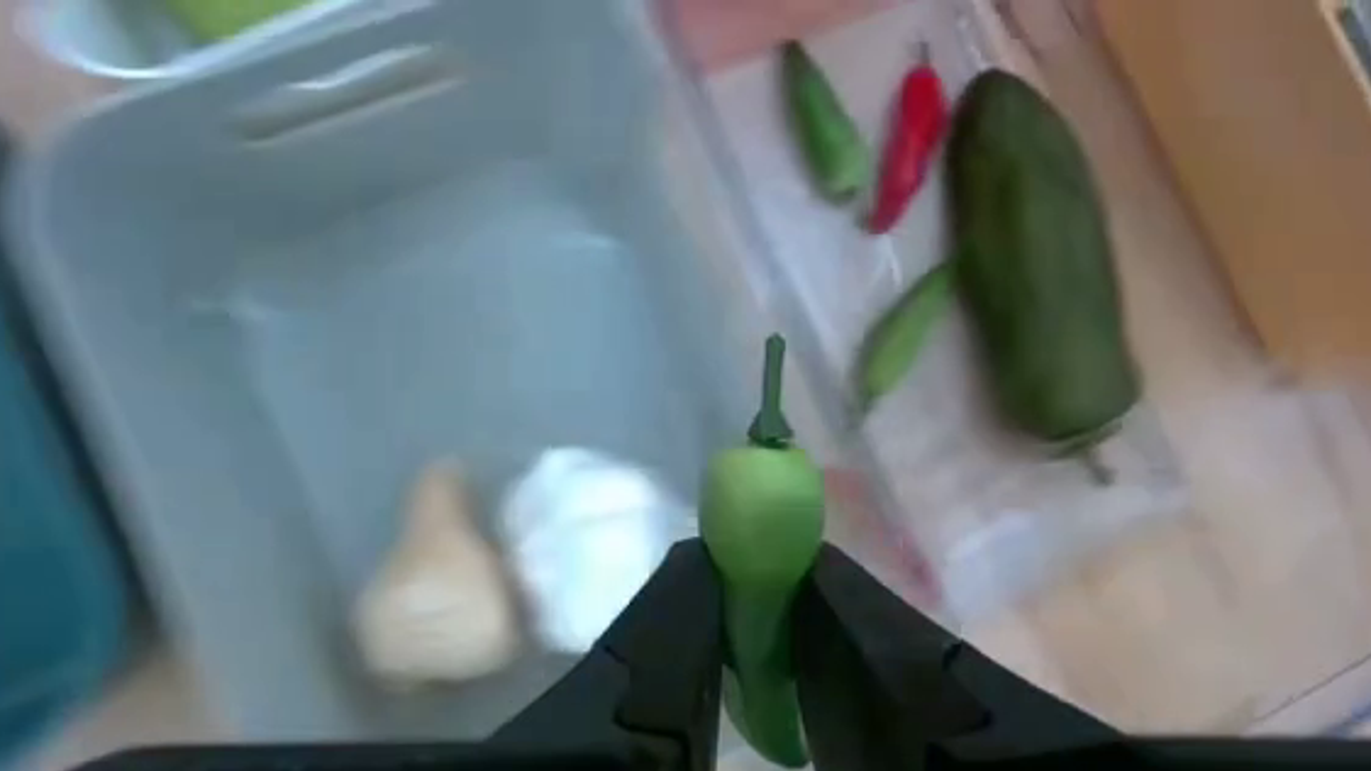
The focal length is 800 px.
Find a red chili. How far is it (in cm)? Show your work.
Position in the image: (920, 125)
Endpoints: (895, 225), (934, 69)
Size in pixels = √((934 − 895)² + (225 − 69)²) = 161 px
Physical size ≈ 5.4 cm
Depth = focal length × physical size / size in pixels = 800 × 5.4 / 161 = 26.8 cm
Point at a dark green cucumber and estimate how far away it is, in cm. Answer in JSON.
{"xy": [1035, 247], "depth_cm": 24.0}
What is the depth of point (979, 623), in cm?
26.4
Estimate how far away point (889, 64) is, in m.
0.27
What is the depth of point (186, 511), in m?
0.17
